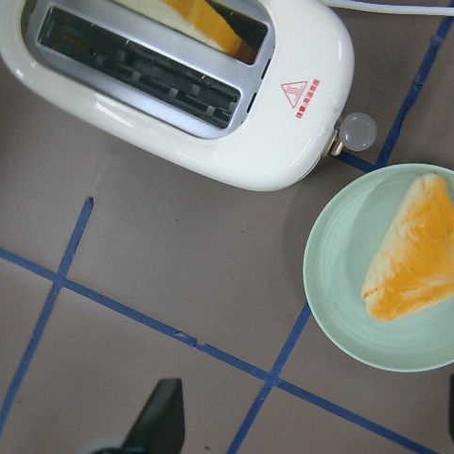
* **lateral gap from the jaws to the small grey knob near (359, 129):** 38 millimetres to the right
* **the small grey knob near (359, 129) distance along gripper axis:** 129 millimetres
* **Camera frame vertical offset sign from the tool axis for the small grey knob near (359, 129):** up
